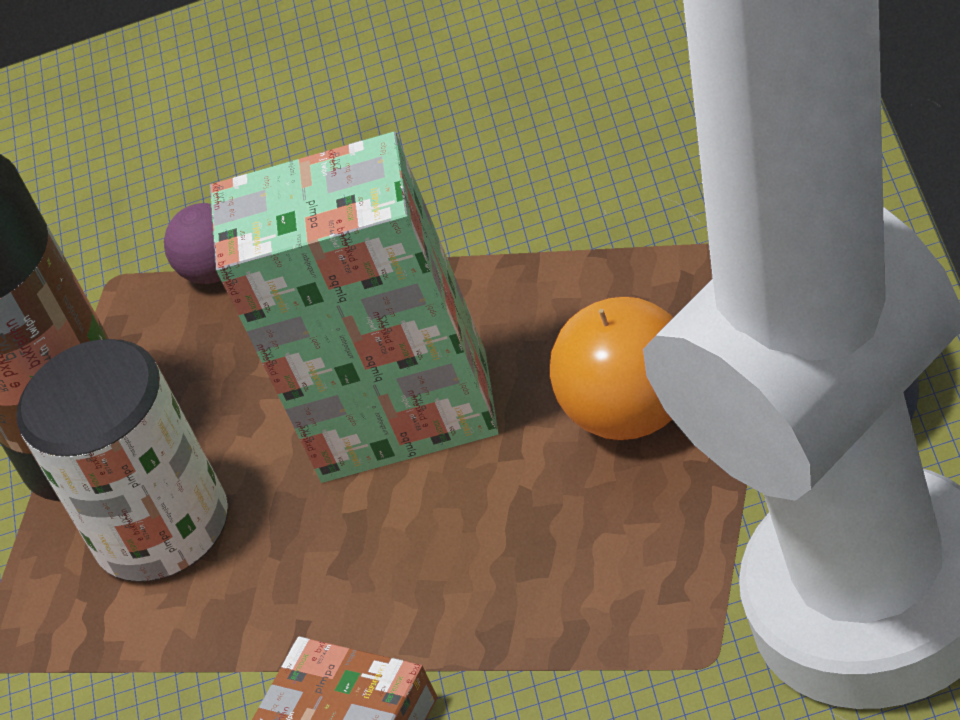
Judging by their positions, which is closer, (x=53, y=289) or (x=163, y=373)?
(x=53, y=289)

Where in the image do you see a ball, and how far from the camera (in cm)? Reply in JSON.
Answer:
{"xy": [192, 244], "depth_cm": 160.7}

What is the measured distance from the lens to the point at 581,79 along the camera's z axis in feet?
5.47

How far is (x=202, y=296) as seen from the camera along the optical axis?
1.63m

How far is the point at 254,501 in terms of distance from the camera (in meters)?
1.52

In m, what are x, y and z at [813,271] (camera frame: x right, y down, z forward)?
(0.128, -0.034, 1.141)

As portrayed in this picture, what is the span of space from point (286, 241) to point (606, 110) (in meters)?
0.30

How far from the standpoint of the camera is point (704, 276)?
1.54m

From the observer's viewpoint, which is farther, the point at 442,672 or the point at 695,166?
the point at 695,166

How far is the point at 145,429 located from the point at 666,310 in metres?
0.28

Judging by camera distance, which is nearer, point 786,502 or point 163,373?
point 786,502

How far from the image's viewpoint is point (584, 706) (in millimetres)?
1380

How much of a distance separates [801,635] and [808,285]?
0.24 m

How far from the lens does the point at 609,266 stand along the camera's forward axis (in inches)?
61.59

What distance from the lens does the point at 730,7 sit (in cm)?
102.1

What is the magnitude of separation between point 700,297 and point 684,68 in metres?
0.45

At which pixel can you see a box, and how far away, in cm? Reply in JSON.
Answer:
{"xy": [353, 307], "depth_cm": 143.0}

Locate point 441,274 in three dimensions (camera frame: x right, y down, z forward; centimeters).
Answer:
(-1.9, -4.2, 145.6)

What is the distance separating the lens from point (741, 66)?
1.04 metres
